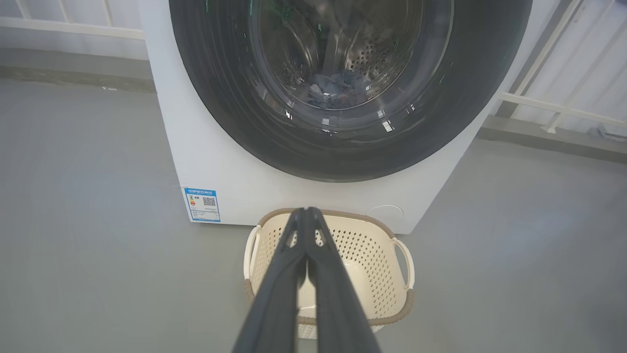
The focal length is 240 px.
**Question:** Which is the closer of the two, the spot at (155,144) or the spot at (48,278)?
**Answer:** The spot at (48,278), it seems.

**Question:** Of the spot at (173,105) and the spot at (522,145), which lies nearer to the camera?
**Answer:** The spot at (173,105) is closer.

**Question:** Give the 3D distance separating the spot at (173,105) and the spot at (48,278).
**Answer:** About 42.7 cm.

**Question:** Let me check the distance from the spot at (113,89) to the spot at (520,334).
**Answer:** Best guess: 151.9 cm.

